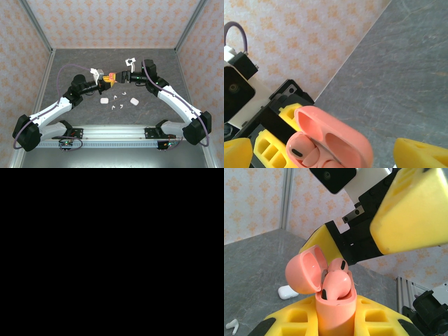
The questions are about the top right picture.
What's the depth to the case at <332, 140>? 9.0 cm
sideways and vertical correction to aim the gripper at the case at <332, 140>? 0.6 cm to the right, then 0.5 cm up
